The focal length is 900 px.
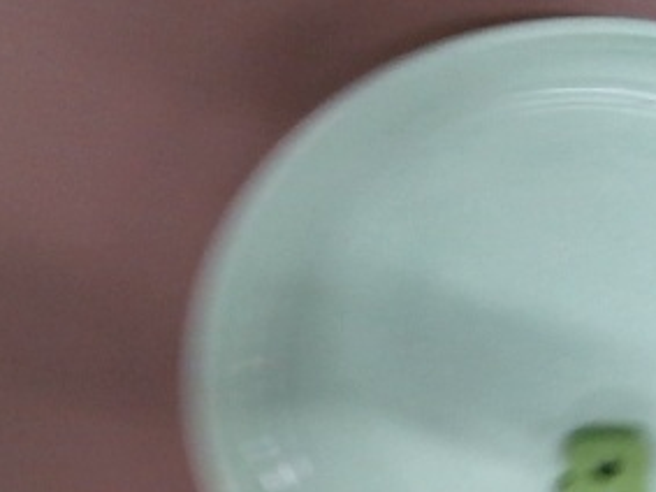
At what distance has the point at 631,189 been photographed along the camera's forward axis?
0.713 feet

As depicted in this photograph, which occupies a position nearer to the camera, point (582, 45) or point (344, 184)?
point (582, 45)

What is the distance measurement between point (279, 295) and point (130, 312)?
52mm

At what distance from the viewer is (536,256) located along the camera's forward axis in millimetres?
228

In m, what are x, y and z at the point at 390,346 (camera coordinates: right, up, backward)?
(0.017, -0.028, -0.244)

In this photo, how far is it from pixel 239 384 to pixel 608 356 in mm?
98

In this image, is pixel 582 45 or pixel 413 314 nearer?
pixel 582 45

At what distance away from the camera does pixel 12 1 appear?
0.819 feet

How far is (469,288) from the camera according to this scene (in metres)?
0.234

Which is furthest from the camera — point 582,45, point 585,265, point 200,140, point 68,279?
point 68,279

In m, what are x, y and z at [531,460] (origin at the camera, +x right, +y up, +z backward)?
(0.057, -0.060, -0.242)

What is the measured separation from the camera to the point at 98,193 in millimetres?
259

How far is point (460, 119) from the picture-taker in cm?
21.9

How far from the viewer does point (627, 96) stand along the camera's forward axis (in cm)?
20.9

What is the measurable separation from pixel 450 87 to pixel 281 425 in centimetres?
10.4

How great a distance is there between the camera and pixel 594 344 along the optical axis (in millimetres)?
230

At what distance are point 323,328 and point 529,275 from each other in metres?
0.058

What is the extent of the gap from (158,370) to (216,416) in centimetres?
3.6

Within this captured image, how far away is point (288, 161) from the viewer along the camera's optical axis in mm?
216

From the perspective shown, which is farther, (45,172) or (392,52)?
(45,172)

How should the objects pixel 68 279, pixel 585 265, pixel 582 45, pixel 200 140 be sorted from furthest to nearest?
pixel 68 279, pixel 200 140, pixel 585 265, pixel 582 45

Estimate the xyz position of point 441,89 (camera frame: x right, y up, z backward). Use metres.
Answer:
(0.027, 0.036, -0.210)

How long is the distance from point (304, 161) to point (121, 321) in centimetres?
8.5
